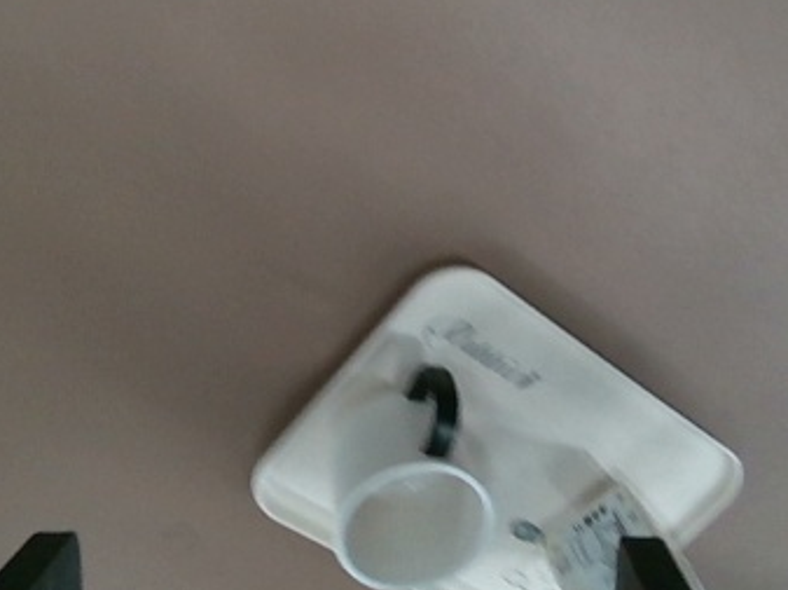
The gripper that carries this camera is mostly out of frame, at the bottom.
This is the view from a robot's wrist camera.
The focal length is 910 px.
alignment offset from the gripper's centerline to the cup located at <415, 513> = 1.6 centimetres to the right, 14.3 centimetres down
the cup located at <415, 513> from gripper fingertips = 41.9 centimetres
